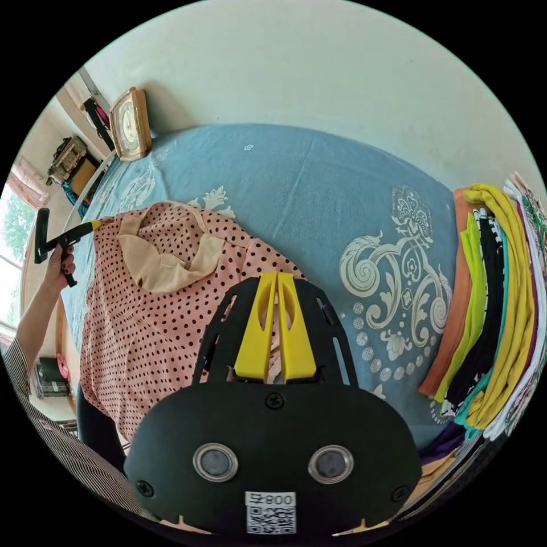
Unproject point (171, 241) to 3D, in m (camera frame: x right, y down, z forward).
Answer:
(-0.227, -0.083, 0.305)

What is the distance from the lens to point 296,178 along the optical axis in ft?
0.987

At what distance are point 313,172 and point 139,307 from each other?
49.3 centimetres

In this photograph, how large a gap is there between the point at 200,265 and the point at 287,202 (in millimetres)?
205

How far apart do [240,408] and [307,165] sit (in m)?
0.408

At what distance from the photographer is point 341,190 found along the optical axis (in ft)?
0.923

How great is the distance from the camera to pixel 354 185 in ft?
0.919

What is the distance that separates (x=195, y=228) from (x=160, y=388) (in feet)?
1.127

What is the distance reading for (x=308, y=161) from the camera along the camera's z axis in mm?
307

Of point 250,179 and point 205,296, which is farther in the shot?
point 250,179

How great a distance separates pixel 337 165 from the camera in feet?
0.970

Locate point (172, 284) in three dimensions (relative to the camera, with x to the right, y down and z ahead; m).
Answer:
(-0.200, 0.011, 0.276)

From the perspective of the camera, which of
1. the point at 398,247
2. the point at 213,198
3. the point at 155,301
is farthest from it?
the point at 213,198

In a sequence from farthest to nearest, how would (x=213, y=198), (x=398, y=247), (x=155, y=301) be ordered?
1. (x=213, y=198)
2. (x=155, y=301)
3. (x=398, y=247)

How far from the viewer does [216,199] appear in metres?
0.320

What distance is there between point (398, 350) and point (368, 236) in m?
0.207

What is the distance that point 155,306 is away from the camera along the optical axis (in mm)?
278

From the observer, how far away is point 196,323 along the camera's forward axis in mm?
258

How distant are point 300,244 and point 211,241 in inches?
6.40

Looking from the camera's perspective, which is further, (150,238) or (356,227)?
(150,238)

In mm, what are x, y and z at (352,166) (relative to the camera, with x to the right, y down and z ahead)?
(183, -260, 291)

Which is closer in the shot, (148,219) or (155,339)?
(155,339)

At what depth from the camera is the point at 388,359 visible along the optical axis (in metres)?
0.203
